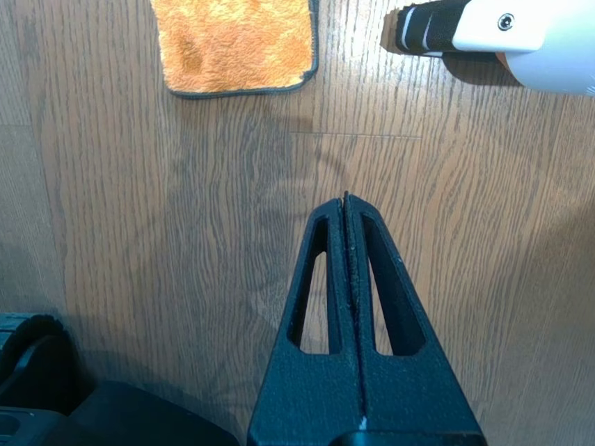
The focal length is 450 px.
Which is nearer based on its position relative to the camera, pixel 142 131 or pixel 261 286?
pixel 142 131

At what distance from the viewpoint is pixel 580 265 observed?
448mm

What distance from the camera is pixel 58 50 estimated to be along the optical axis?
41.5 centimetres

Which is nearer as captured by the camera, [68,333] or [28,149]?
[28,149]

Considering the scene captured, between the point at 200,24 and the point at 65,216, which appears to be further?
the point at 65,216

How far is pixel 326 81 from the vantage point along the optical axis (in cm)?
40.6

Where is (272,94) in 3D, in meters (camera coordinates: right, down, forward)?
(-0.022, -0.117, 0.413)

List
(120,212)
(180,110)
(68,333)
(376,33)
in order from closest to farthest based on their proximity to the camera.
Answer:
(376,33), (180,110), (120,212), (68,333)

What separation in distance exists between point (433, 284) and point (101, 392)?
1.267ft

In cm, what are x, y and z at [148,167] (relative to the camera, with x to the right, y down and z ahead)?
(-14.6, -5.5, 44.6)

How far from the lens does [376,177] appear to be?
1.416 feet

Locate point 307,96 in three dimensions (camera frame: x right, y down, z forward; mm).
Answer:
(10, -115, 411)

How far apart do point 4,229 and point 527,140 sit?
21.08 inches

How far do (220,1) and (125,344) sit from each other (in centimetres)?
38.1

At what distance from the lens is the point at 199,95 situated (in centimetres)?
41.5

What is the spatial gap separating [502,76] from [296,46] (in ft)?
0.600

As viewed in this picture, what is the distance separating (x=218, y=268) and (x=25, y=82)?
254 mm

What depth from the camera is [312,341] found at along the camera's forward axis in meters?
0.495

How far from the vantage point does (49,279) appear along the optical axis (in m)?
0.500

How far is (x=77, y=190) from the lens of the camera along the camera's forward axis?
18.16 inches

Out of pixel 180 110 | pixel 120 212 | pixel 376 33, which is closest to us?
pixel 376 33

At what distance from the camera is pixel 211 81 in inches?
15.96

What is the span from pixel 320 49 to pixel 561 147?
9.41 inches
